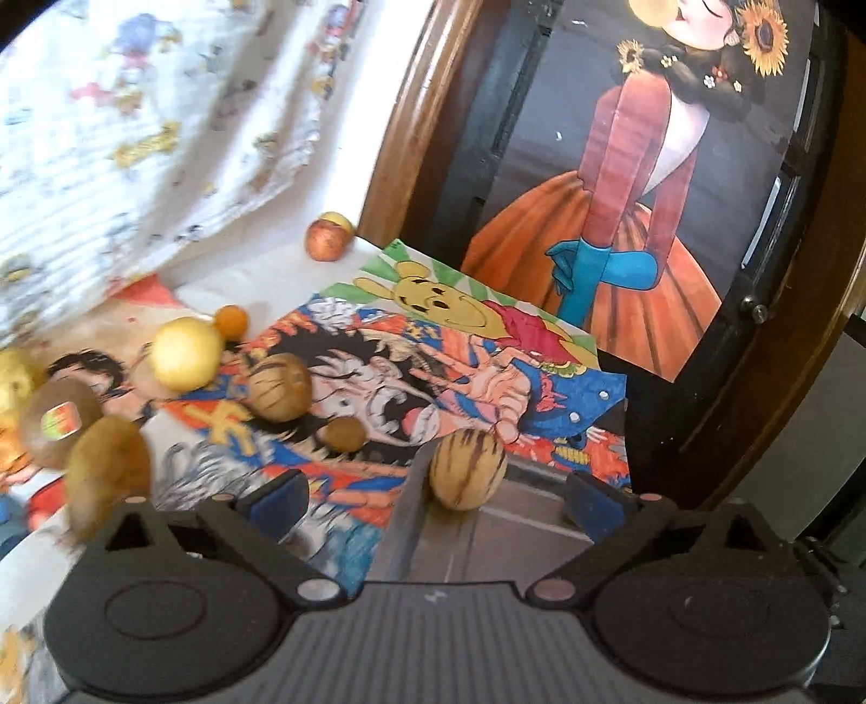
Prompt: Going from the striped fruit seen at <468, 468> to the yellow fruit seen at <187, 355>, what are the camera-frame left/right, up/down and forward/back distances?
Response: left 7.4 inches; up 2.7 inches; back 0.0 inches

Prompt: For a robot that picked up the striped fruit seen at <468, 468>, which way would it carry it to reach the potato-like fruit seen at <106, 463>, left or right in the frame?
Response: left

Prompt: If the yellow fruit seen at <187, 355> were picked up and set down at the small brown fruit seen at <344, 432>, which way would it have moved across the image: left or right?
Response: right

Prompt: Which way, up or down in the image, would the small brown fruit seen at <344, 432> have to slide to end up at the red apple?
Response: up

Prompt: In the photo, is the red apple right or left of the striped fruit seen at <468, 468>?
Response: left

Prompt: Does the red apple have to move farther from or closer to the camera to get to the small brown fruit seen at <344, 432>?
Response: closer

